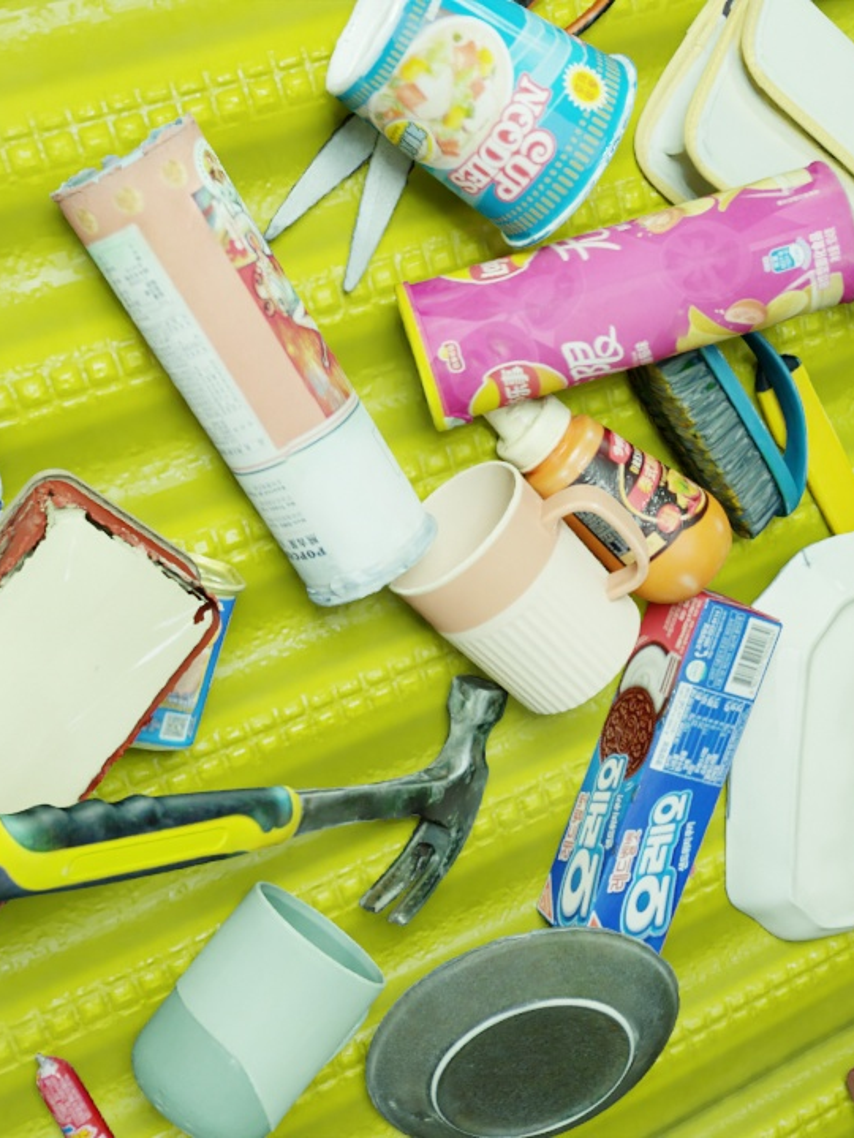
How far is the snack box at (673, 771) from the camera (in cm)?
79.8
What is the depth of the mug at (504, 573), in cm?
71.5
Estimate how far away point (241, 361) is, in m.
0.611
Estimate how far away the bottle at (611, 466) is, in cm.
74.3
